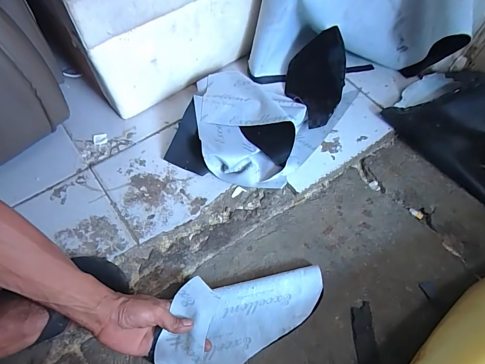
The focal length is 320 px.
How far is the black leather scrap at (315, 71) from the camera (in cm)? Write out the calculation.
Edges: (323, 31), (314, 128)
True span ≈ 21.2 cm
Span in the image = √((323 − 314)² + (128 − 31)²) = 97 px
Distance from the camera = focal length × true span / span in the image = 320 × 21.2 / 97 = 69.9 cm
